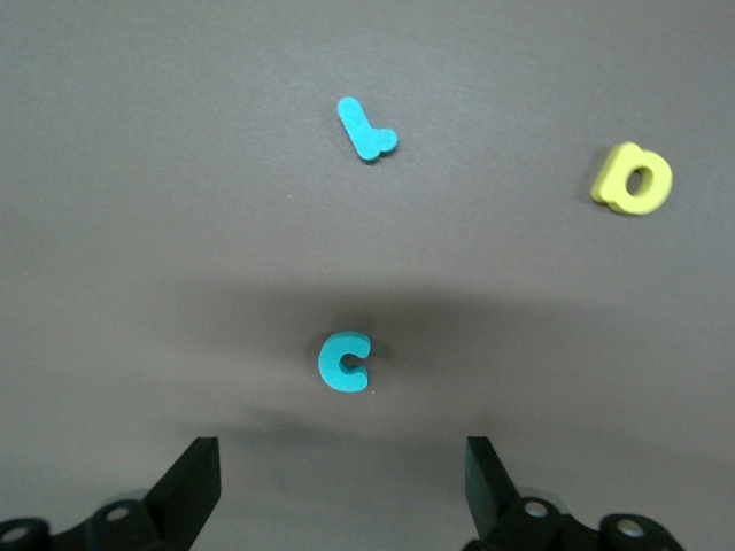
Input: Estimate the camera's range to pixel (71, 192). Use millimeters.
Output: around 186 mm
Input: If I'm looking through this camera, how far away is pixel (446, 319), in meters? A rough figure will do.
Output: around 0.19 m
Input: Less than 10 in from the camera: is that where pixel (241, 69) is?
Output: yes
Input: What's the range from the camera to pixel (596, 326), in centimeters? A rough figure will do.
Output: around 19 cm
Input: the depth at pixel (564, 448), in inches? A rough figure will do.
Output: around 8 in
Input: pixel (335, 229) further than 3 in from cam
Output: yes
